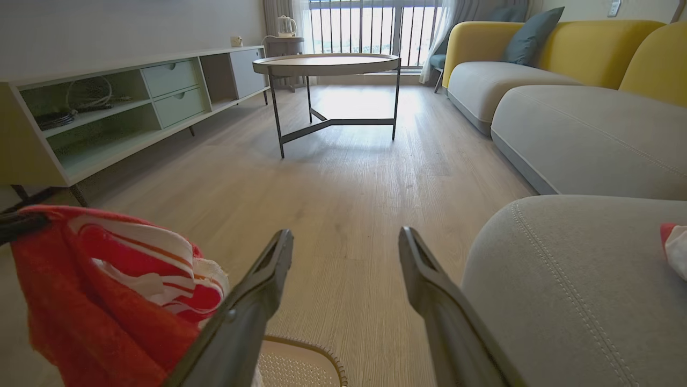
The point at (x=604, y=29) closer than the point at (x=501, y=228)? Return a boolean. False
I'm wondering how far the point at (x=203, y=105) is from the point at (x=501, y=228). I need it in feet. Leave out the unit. 5.8
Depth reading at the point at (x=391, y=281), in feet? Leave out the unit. 2.4
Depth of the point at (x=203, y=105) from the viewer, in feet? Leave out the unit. 5.4
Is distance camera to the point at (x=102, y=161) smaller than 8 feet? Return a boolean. True
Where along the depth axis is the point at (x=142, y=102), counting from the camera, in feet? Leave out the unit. 4.1
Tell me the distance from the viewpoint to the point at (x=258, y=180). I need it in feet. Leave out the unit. 4.1
